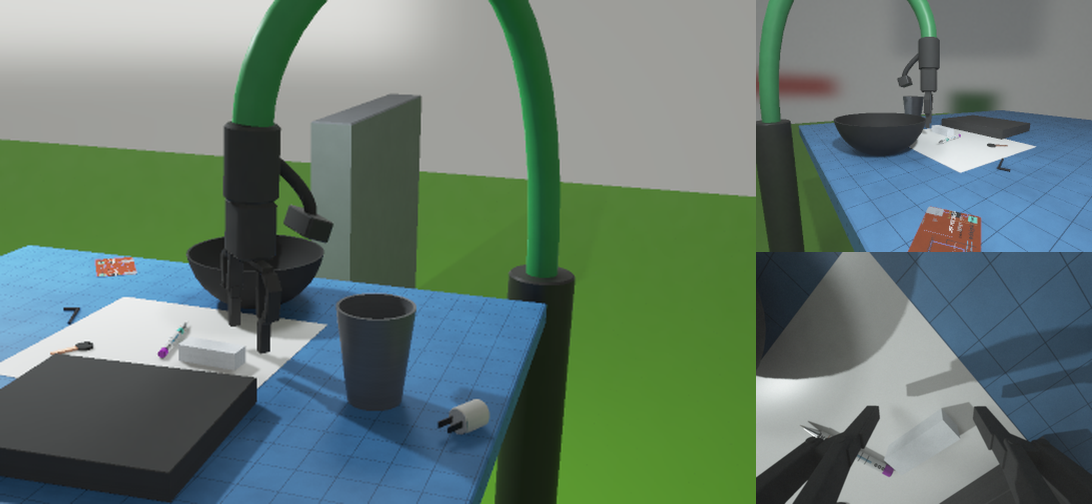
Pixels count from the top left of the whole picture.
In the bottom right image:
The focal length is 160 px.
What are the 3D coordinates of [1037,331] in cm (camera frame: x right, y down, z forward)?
(8.7, -3.6, 12.1)

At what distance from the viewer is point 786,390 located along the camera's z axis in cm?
14.6

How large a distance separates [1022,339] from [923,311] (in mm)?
80

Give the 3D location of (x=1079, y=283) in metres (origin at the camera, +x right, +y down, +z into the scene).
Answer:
(0.108, -0.066, 0.110)

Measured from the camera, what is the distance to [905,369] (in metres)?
0.135

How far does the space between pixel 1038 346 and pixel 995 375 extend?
39 millimetres

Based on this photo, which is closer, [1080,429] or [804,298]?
[804,298]

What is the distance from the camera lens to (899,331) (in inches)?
4.91

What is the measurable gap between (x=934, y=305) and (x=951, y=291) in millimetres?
15

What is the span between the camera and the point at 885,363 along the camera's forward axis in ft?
0.438

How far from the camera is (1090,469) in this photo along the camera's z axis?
6.45 inches

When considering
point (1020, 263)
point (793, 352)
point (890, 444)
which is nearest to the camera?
point (1020, 263)

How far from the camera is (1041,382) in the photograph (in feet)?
0.443

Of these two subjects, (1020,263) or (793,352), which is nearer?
(1020,263)

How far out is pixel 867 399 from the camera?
146mm

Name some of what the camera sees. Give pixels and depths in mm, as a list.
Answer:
- pen (860, 457): 159 mm

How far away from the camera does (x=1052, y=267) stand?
10.8 cm

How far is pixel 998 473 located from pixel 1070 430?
0.080m
